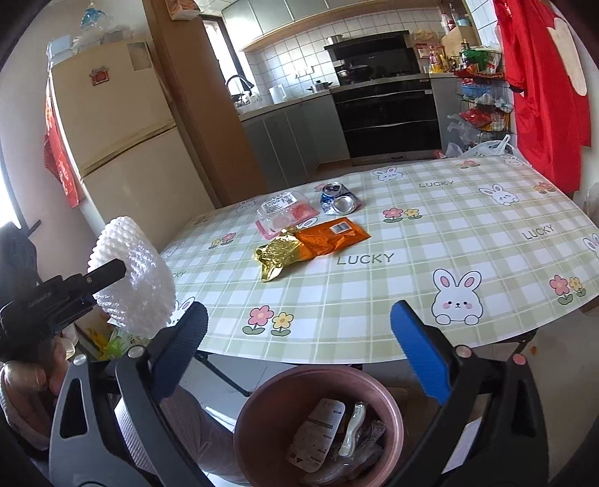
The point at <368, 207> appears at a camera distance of 49.4 cm.
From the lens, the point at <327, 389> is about 37.6 cm away.
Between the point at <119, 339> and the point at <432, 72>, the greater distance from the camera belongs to the point at <432, 72>.
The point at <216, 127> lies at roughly 94.8 cm from the camera.
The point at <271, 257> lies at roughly 42.2 cm from the camera.
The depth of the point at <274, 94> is 232.2 cm.
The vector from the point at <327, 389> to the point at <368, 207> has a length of 39.2 cm.
